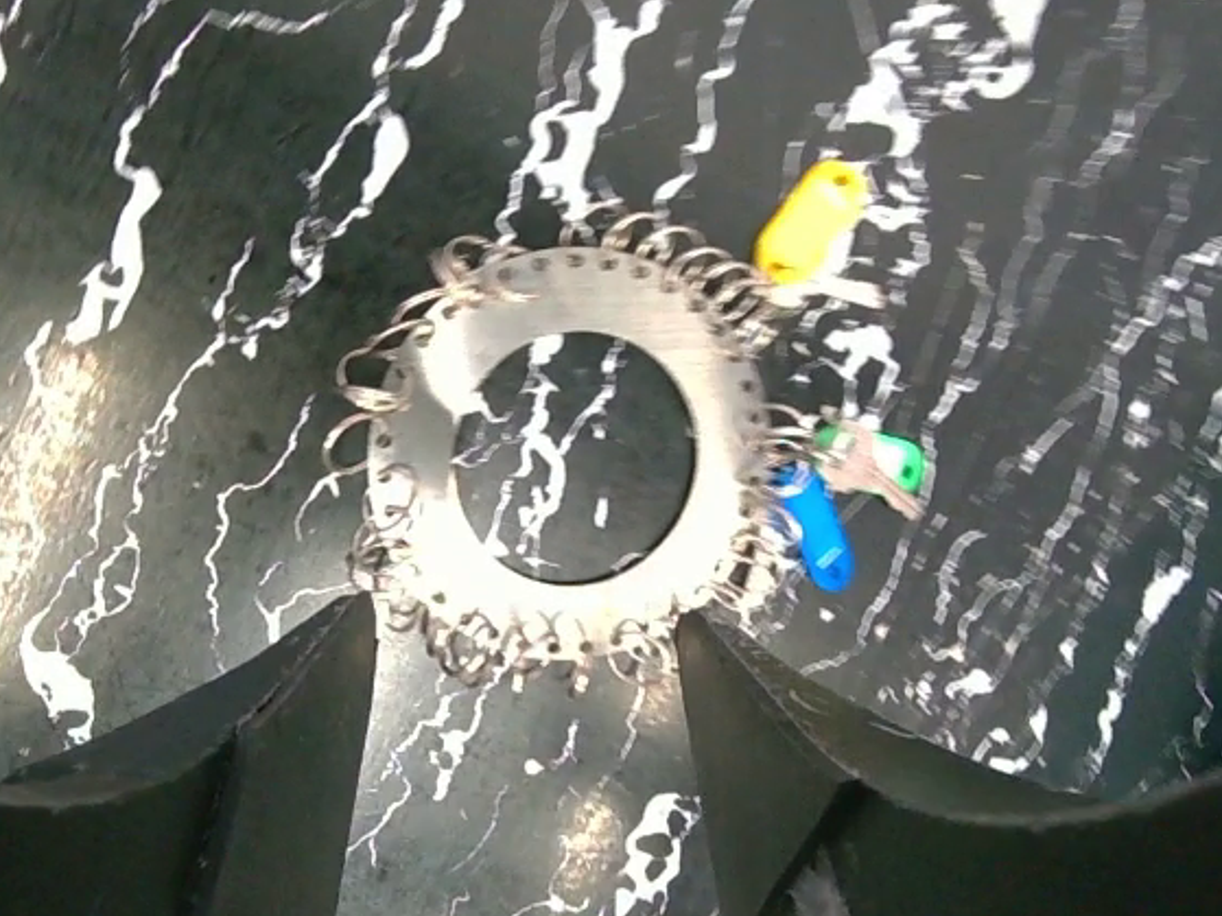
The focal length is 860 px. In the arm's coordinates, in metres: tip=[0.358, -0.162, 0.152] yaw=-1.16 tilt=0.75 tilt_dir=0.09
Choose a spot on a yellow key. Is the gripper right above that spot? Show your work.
Yellow key: at (829, 197)
Going straight down, the gripper lands at: (418, 505)
Offset right in the image ≈ 0.145 m
Offset up in the image ≈ 0.105 m
Image right, in the arm's axes = (cos(yaw), sin(yaw)) = (cos(-1.16), sin(-1.16)) = (0.399, -0.917)
Image up, in the arm's axes = (-sin(yaw), cos(yaw)) = (0.917, 0.399)
Move = offset right × image right + offset up × image up = 0.145 × (0.399, -0.917) + 0.105 × (0.917, 0.399) = (0.154, -0.091) m
New position = tip + move = (0.358, -0.162) + (0.154, -0.091) = (0.512, -0.253) m
Distance to move = √(0.154² + (-0.091)²) = 0.179 m
Lined up (within 0.02 m)? 0.179 ≥ 0.02, so no
